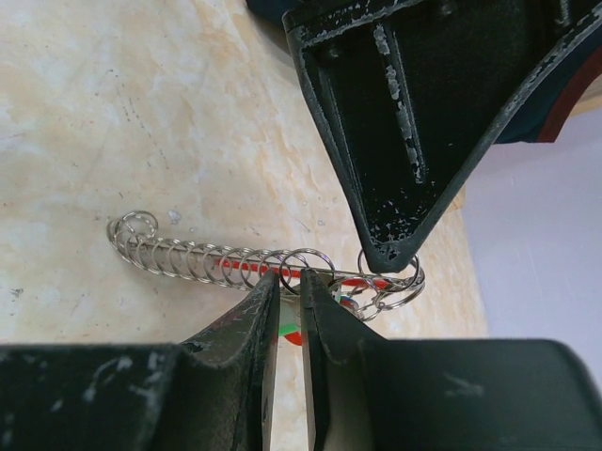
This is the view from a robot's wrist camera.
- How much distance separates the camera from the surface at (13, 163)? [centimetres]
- 17.5 centimetres from the camera.
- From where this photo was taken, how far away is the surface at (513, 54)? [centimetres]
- It's roughly 9.0 centimetres from the lens.
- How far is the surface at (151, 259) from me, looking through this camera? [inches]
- It's roughly 7.8 inches from the lens.
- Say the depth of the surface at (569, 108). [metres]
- 0.324 metres or so.
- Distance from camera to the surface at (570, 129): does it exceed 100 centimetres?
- no
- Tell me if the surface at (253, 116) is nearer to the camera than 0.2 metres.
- no
